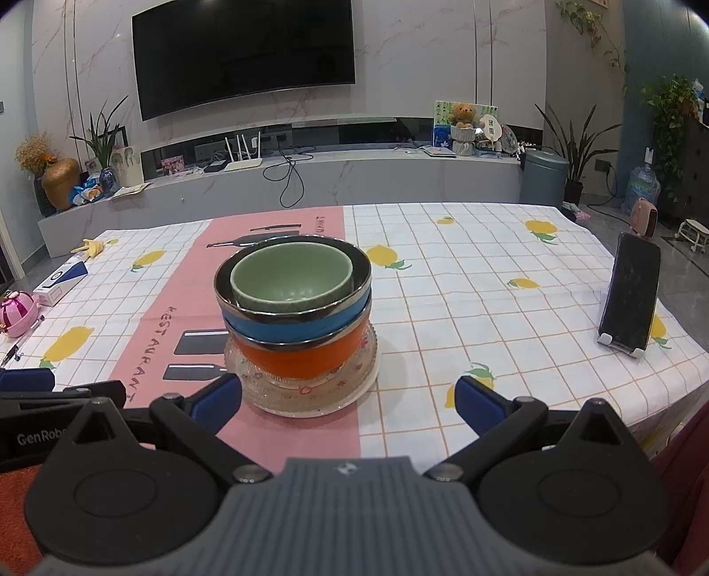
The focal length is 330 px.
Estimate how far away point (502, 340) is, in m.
0.34
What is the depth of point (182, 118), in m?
1.53
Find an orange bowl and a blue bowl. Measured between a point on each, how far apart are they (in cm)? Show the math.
Orange bowl: at (301, 364), depth ≈ 24.7 cm
Blue bowl: at (306, 331), depth ≈ 22.7 cm
Difference in the image plane ≈ 2.9 cm
Depth difference = 24.7 - 22.7 = 2.0 cm
Total distance = √(difference in the image plane² + depth difference²) = √(2.9² + 2.0²) = 3.5 cm
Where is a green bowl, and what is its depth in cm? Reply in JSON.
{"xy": [294, 277], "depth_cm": 28.3}
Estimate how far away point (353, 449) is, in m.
0.25
